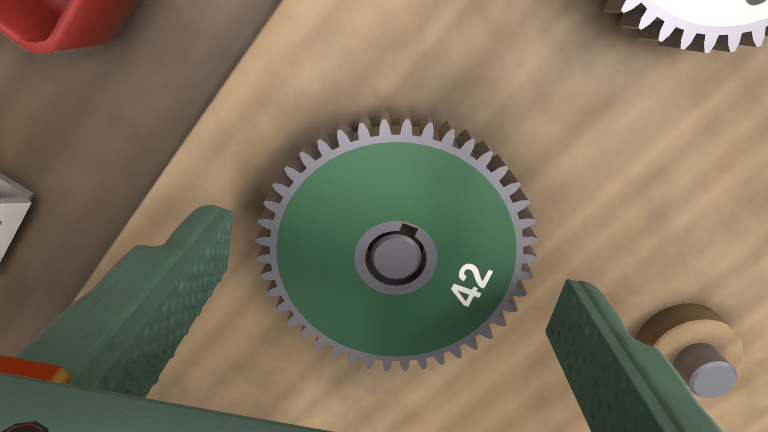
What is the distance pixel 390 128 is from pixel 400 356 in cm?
7.8

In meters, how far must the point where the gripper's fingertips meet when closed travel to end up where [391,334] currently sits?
0.028

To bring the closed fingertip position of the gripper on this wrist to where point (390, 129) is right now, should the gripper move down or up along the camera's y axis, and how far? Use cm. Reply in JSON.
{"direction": "up", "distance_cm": 4.2}

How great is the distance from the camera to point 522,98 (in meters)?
0.162

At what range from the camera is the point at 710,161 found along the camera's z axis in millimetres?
169

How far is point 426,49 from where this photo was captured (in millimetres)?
156

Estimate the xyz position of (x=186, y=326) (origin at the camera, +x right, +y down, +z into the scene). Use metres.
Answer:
(-0.047, 0.026, 0.119)

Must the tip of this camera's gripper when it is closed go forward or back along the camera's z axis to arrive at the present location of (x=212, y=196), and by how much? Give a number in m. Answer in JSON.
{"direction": "forward", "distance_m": 0.025}

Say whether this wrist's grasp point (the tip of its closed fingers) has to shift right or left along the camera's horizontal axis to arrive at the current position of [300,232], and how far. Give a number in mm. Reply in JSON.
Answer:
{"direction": "left", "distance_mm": 29}

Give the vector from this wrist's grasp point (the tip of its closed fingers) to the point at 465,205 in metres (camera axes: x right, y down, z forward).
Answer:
(0.021, -0.020, -0.001)

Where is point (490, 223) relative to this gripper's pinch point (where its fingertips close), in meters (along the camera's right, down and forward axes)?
(0.029, -0.015, 0.001)

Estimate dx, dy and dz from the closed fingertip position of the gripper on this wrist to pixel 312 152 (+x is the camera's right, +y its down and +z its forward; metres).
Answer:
(-0.025, -0.036, -0.002)

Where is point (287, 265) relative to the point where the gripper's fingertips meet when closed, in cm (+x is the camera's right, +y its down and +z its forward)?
(-3.4, -0.2, 0.8)

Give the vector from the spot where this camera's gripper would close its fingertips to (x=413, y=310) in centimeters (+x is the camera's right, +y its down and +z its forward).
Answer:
(0.6, 1.4, 1.3)

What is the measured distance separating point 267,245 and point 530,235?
0.267 ft

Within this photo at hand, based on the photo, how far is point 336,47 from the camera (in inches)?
6.17

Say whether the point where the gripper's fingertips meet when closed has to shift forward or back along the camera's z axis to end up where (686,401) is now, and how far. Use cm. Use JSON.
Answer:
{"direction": "back", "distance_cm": 4.5}

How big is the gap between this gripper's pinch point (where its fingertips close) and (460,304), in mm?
27

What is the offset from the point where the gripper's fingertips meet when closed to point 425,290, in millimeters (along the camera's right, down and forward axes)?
(10, 7, 10)

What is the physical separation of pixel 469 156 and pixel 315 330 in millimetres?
77
